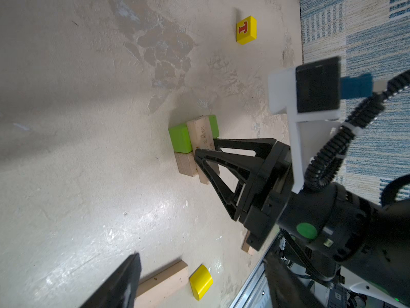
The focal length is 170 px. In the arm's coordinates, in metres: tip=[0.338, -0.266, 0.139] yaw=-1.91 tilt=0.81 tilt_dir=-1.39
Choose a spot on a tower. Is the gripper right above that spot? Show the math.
Tower: pixel (201, 130)
Where the gripper would land: (123, 190)
Error right in the picture ≈ 0.074 m
Error up in the picture ≈ 0.060 m
Picture right, in the arm's axes = (cos(yaw), sin(yaw)) = (cos(-1.91), sin(-1.91)) = (-0.333, -0.943)
Picture up, in the arm's axes = (-sin(yaw), cos(yaw)) = (0.943, -0.333)
Move = error right * picture right + error up * picture up = 0.074 * (-0.333, -0.943) + 0.060 * (0.943, -0.333) = (0.032, -0.090) m
New position = tip + move = (0.338, -0.266) + (0.032, -0.090) = (0.370, -0.356) m
Distance to move = sqrt(0.032^2 + (-0.090)^2) = 0.096 m
Lined up (within 0.02 m)? 0.096 >= 0.02, so no
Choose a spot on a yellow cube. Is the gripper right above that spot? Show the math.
Yellow cube: pixel (246, 30)
Where the gripper would land: (123, 190)
Error right in the picture ≈ 0.202 m
Error up in the picture ≈ 0.218 m
Picture right, in the arm's axes = (cos(yaw), sin(yaw)) = (cos(-1.91), sin(-1.91)) = (-0.333, -0.943)
Picture up, in the arm's axes = (-sin(yaw), cos(yaw)) = (0.943, -0.333)
Move = error right * picture right + error up * picture up = 0.202 * (-0.333, -0.943) + 0.218 * (0.943, -0.333) = (0.138, -0.263) m
New position = tip + move = (0.338, -0.266) + (0.138, -0.263) = (0.476, -0.529) m
Distance to move = sqrt(0.138^2 + (-0.263)^2) = 0.297 m
Lined up (within 0.02 m)? 0.297 >= 0.02, so no
